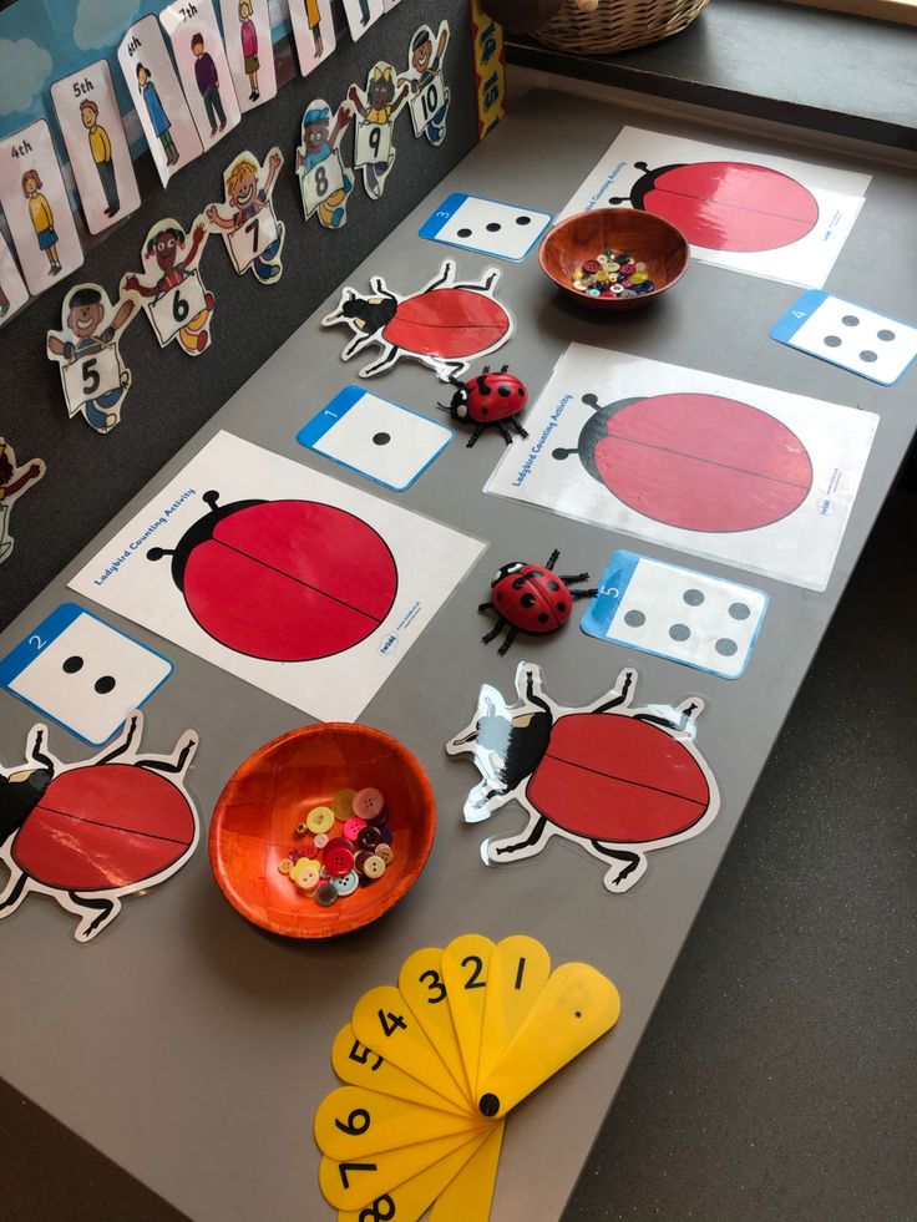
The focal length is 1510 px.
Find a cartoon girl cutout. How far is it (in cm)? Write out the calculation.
Pixel: (379, 122)
Edge pixels: (375, 198), (381, 62)
Size in the image = sqrt((381 - 375)^2 + (198 - 62)^2) = 136 px
Real size: about 14.4 cm
Depth = focal length * real size / size in the image = 1510 * 14.4 / 136 = 159.9 cm
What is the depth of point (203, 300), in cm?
144.2
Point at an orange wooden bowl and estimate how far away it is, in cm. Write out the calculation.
Pixel: (289, 802)
Edge pixels: (222, 890), (414, 757)
Size in the image = sqrt((414 - 222)^2 + (890 - 757)^2) = 234 px
Real size: about 18.4 cm
Depth = focal length * real size / size in the image = 1510 * 18.4 / 234 = 118.7 cm
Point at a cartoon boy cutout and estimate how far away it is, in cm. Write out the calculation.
Pixel: (92, 355)
Edge pixels: (87, 284), (97, 431)
Size in the image = sqrt((97 - 87)^2 + (431 - 284)^2) = 147 px
Real size: about 13.0 cm
Depth = focal length * real size / size in the image = 1510 * 13.0 / 147 = 133.5 cm
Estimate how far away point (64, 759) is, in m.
1.265
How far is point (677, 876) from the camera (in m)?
1.175
